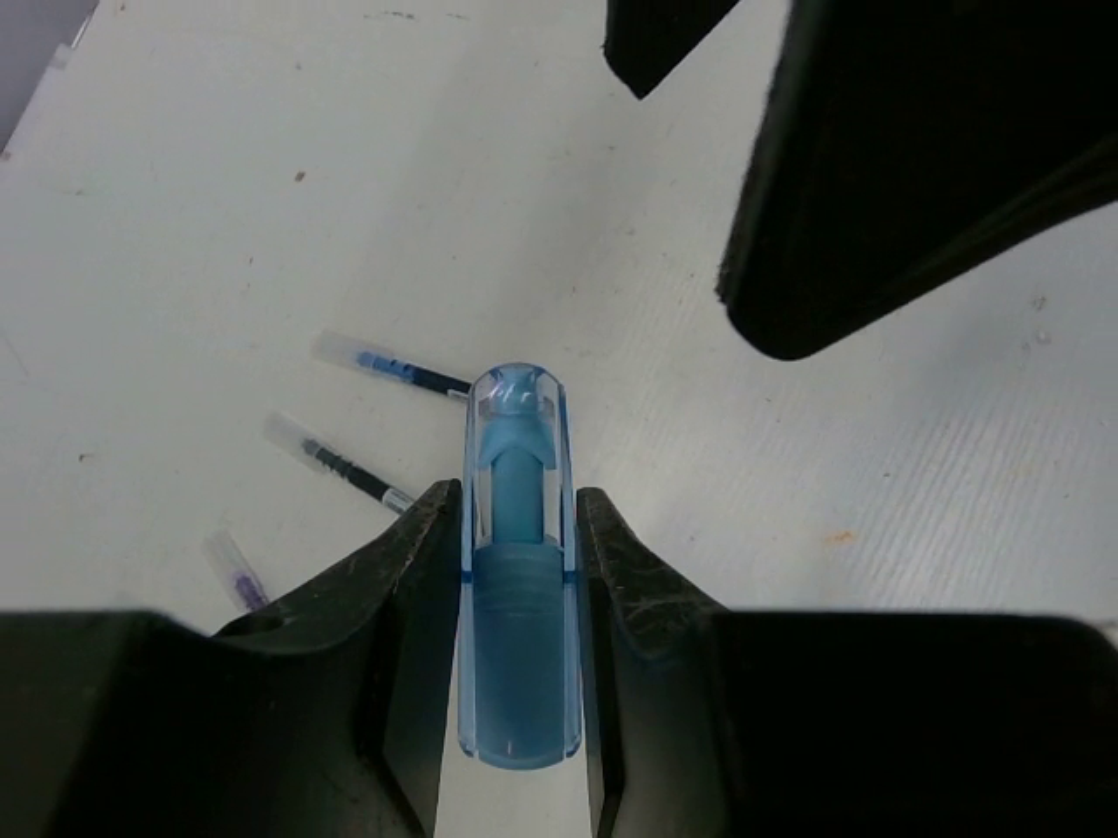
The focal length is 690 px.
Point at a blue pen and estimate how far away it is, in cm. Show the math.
Location: (517, 632)
Edge pixels: (520, 365), (520, 769)
Size in pixels = 769 - 365 = 404 px
Physical size ~ 8.4 cm
Distance = focal length * physical size / size in pixels = 690 * 8.4 / 404 = 14.3 cm
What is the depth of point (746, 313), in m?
0.076
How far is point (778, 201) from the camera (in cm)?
6.6
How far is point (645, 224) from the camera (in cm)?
33.7
